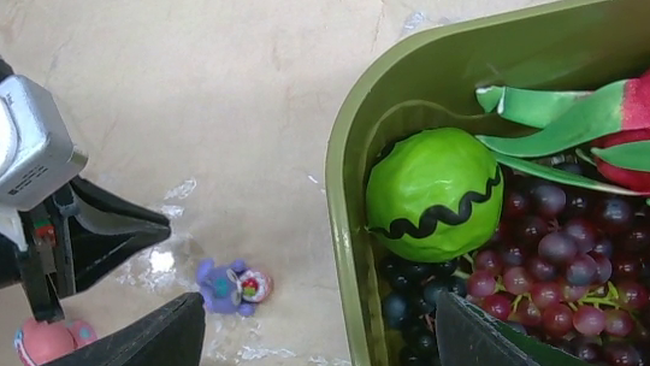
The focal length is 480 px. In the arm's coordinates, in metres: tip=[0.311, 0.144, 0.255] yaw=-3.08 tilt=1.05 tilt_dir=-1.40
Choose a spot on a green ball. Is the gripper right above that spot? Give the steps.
Green ball: at (435, 193)
Going straight down, the gripper lands at: (347, 309)
Gap right in the image: about 0.043 m
Gap up in the image: about 0.062 m
Image right, in the arm's axes = (cos(yaw), sin(yaw)) = (cos(-3.08), sin(-3.08)) = (-0.998, -0.062)
Image up, in the arm's axes = (-sin(yaw), cos(yaw)) = (0.062, -0.998)
Move = gap right * image right + gap up * image up = 0.043 * (-0.998, -0.062) + 0.062 * (0.062, -0.998) = (-0.039, -0.065) m
New position = tip + move = (0.311, 0.144) + (-0.039, -0.065) = (0.272, 0.079) m
Distance to move = sqrt((-0.039)^2 + (-0.065)^2) = 0.076 m
Lined up (within 0.02 m)? 0.076 >= 0.02, so no
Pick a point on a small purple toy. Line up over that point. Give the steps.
Small purple toy: at (234, 289)
Going straight down, the gripper lands at: (347, 309)
Gap right in the image: about -0.102 m
Gap up in the image: about 0.019 m
Image right, in the arm's axes = (cos(yaw), sin(yaw)) = (cos(-3.08), sin(-3.08)) = (-0.998, -0.062)
Image up, in the arm's axes = (-sin(yaw), cos(yaw)) = (0.062, -0.998)
Move = gap right * image right + gap up * image up = -0.102 * (-0.998, -0.062) + 0.019 * (0.062, -0.998) = (0.103, -0.013) m
New position = tip + move = (0.311, 0.144) + (0.103, -0.013) = (0.414, 0.131) m
Distance to move = sqrt(0.103^2 + (-0.013)^2) = 0.104 m
Lined up before the move (within 0.02 m)? 0.104 >= 0.02, so no
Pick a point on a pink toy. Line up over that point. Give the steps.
Pink toy: at (41, 343)
Going straight down, the gripper lands at: (347, 309)
Gap right in the image: about -0.258 m
Gap up in the image: about -0.022 m
Image right, in the arm's axes = (cos(yaw), sin(yaw)) = (cos(-3.08), sin(-3.08)) = (-0.998, -0.062)
Image up, in the arm's axes = (-sin(yaw), cos(yaw)) = (0.062, -0.998)
Move = gap right * image right + gap up * image up = -0.258 * (-0.998, -0.062) + (-0.022) * (0.062, -0.998) = (0.256, 0.038) m
New position = tip + move = (0.311, 0.144) + (0.256, 0.038) = (0.567, 0.182) m
Distance to move = sqrt(0.256^2 + 0.038^2) = 0.259 m
Lined up before the move (within 0.02 m)? 0.259 >= 0.02, so no
